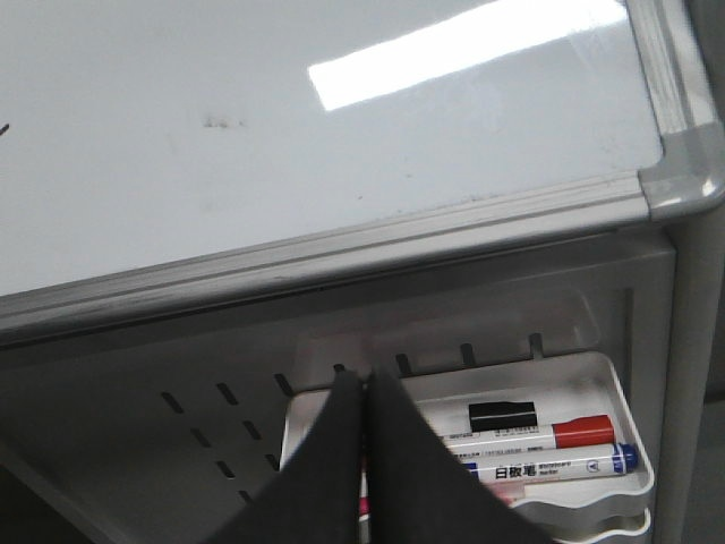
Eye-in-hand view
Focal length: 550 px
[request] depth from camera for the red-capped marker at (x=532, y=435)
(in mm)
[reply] About 317 mm from the camera.
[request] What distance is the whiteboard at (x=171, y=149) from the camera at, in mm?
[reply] The camera is 255 mm from the whiteboard at (x=171, y=149).
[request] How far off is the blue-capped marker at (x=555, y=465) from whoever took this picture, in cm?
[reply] Estimated at 30.3 cm.
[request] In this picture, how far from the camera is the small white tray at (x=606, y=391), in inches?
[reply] Looks like 12.7 in.
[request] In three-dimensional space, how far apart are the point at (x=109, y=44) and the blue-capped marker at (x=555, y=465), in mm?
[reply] Somewhere around 312 mm.
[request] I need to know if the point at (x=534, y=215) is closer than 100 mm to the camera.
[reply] no
